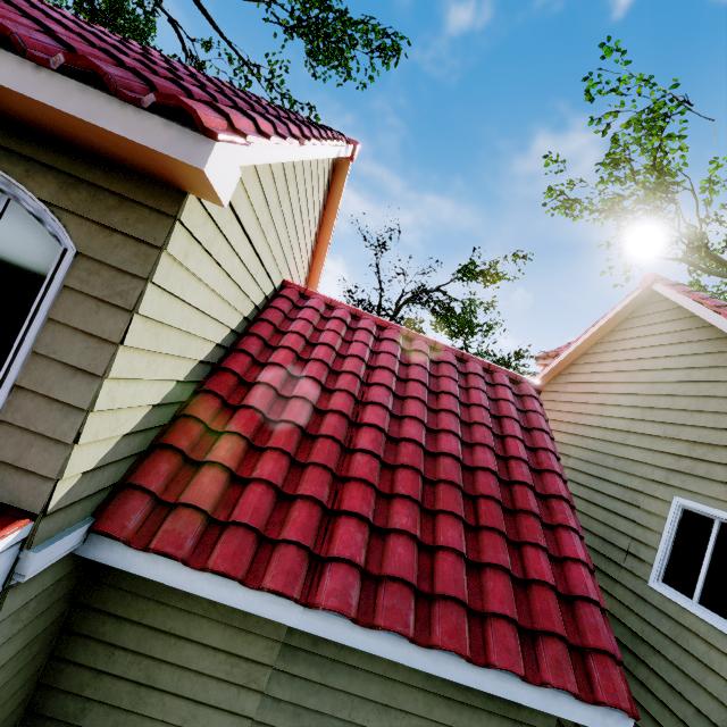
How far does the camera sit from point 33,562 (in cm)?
245

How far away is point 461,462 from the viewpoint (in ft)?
16.2

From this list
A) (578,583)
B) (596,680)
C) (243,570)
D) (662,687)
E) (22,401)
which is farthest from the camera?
(662,687)

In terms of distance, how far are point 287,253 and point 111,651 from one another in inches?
216

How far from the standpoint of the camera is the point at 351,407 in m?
4.96

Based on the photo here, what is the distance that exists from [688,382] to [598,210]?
14141mm

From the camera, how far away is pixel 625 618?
18.5ft

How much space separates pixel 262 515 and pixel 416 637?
1.76 meters

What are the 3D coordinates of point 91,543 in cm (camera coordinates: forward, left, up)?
(304, 227, -151)

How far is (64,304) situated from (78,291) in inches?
5.3

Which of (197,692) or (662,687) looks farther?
(662,687)

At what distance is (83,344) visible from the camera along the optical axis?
100 inches

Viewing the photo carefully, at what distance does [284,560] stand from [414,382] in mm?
3286

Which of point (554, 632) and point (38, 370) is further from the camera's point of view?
point (554, 632)

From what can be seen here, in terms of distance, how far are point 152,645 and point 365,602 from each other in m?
2.10

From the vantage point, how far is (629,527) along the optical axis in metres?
6.12

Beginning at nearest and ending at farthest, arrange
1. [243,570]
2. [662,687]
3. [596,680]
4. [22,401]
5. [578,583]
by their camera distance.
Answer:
[22,401]
[243,570]
[596,680]
[578,583]
[662,687]

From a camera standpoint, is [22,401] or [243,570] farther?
[243,570]

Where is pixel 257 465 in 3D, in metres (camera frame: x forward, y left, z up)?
(3.90, 1.14, -1.09)

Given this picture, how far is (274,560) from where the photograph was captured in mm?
3277

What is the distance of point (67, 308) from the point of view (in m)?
2.54

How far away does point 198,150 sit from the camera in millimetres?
2221

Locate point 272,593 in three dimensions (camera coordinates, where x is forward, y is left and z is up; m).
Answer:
(3.51, 0.88, -2.22)
